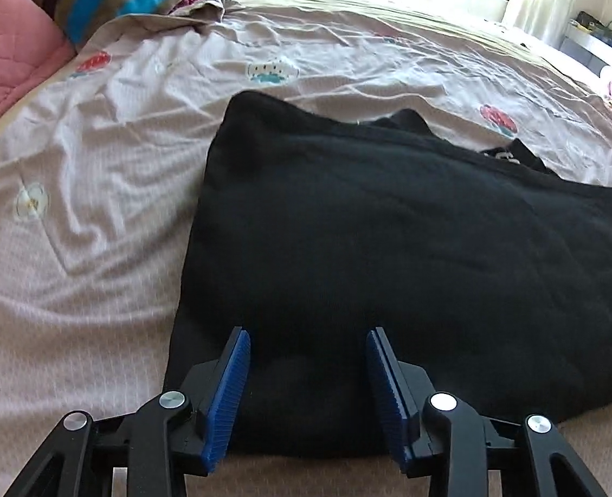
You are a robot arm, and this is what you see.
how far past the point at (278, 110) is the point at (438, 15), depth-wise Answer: 0.678 m
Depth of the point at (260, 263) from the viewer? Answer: 0.143 m
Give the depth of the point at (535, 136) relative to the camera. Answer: 0.347 m
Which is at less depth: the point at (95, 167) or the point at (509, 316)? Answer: The point at (509, 316)
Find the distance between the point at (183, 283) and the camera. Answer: 0.140 m
